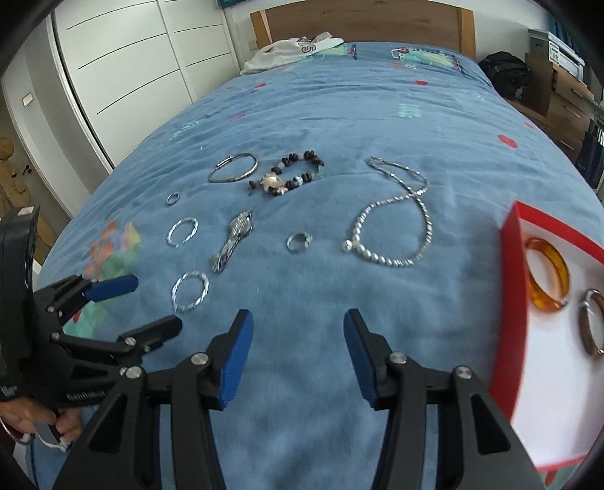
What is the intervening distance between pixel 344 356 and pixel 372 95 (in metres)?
0.51

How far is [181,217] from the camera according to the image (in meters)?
0.25

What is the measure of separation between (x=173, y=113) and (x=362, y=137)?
133.0cm

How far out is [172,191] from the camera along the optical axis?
287 mm

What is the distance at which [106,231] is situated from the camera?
288mm

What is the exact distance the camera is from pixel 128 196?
326 millimetres

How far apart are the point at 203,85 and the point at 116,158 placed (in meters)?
0.81

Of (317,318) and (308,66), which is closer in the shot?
(317,318)

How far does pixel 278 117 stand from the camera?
0.37 m

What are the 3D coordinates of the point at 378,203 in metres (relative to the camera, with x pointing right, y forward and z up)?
(0.069, 0.191, 0.044)

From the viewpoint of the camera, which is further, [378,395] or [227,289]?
[227,289]

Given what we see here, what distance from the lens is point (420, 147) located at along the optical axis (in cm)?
24.4

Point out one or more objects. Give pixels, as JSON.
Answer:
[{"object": "metal bangle", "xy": [591, 322]}, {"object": "amber bangle", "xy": [546, 277]}, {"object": "red box", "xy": [510, 301]}]

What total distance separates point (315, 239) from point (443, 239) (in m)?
0.10

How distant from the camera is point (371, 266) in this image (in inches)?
6.22

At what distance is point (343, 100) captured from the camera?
387 millimetres

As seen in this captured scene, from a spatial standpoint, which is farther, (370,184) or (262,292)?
(370,184)

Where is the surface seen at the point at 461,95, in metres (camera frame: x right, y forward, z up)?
(0.441, 0.400, 0.430)
